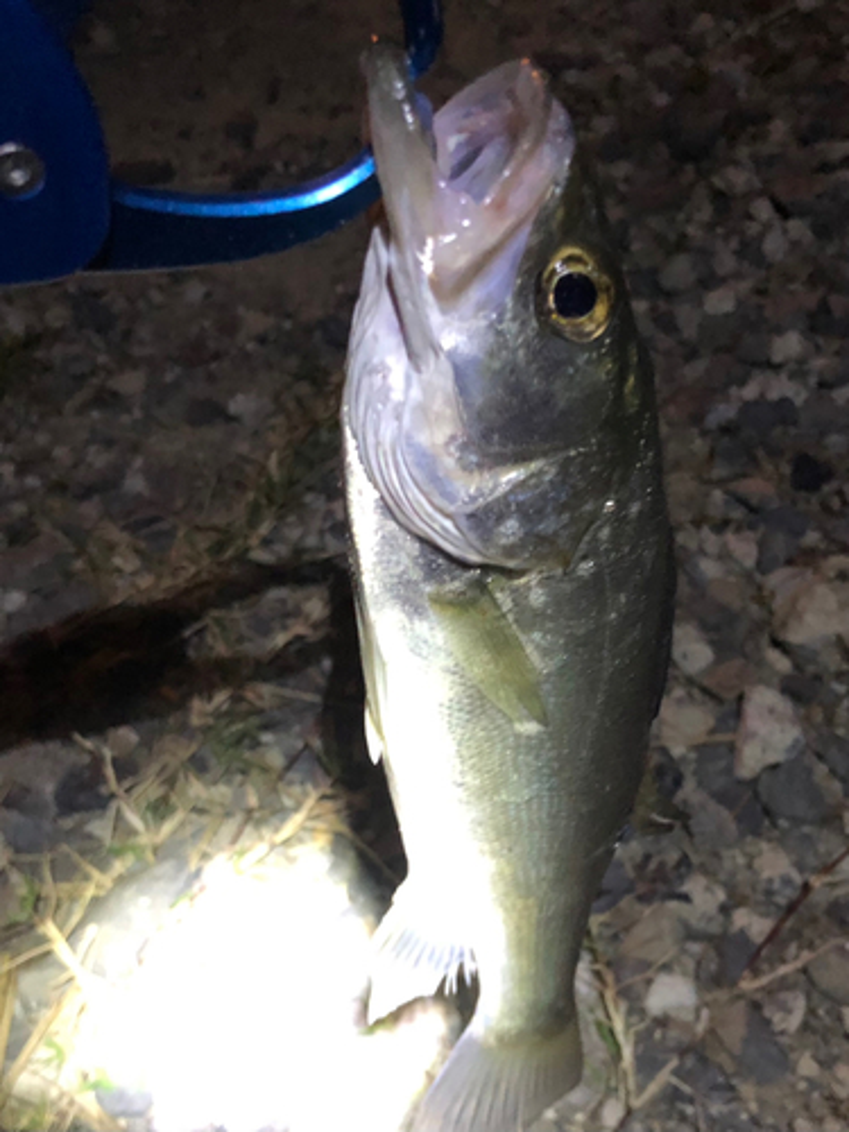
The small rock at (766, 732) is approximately 2.1cm in width.
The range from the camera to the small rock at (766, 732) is 44.1cm.
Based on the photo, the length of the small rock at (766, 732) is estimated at 3.0cm.
